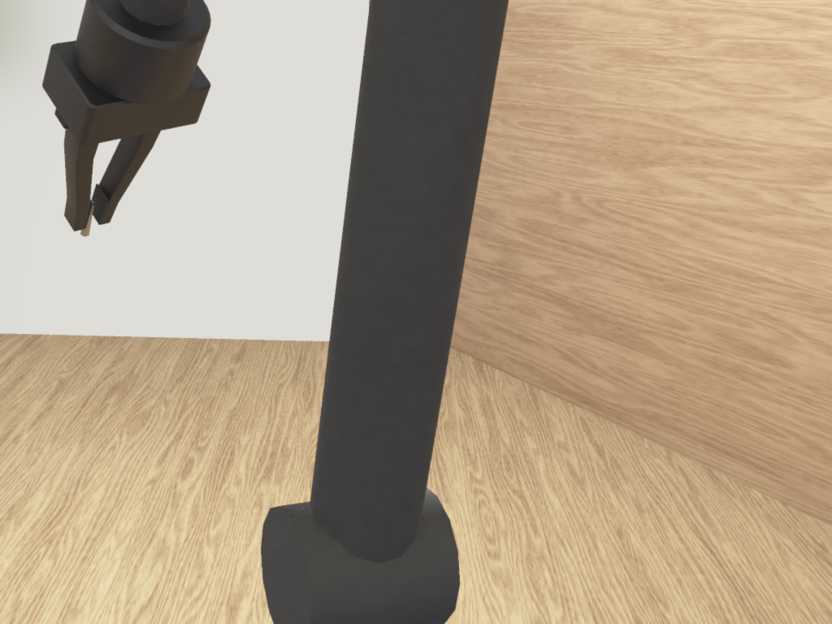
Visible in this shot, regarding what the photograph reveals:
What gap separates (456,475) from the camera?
3.58 meters

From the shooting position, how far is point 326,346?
496.0 cm

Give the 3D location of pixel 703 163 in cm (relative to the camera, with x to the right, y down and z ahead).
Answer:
(86.2, -44.5, 362.0)

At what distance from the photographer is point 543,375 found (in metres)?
4.45

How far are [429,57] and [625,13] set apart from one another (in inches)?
145.59

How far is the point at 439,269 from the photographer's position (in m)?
0.38

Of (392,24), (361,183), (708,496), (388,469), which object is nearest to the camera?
(392,24)

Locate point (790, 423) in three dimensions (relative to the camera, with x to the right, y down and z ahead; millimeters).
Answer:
(1057, 315, 3400)

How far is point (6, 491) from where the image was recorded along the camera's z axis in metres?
3.34

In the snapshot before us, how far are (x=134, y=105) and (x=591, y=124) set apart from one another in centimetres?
345.4

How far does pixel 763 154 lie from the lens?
11.176 feet

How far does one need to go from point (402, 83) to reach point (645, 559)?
9.345 feet

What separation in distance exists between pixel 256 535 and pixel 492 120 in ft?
6.87

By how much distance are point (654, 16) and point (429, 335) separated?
356.8 cm

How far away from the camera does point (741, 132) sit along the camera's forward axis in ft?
11.39

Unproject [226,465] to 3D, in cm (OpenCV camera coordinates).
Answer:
(-56.6, 45.7, 359.7)

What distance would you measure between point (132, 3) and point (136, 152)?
0.14m

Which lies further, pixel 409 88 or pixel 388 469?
pixel 388 469

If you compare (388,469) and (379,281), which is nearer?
(379,281)

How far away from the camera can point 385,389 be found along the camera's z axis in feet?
1.29

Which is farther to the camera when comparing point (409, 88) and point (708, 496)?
point (708, 496)

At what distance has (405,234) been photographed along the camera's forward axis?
36.9 centimetres

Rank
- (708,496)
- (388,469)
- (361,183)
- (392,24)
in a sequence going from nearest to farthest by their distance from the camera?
(392,24) < (361,183) < (388,469) < (708,496)
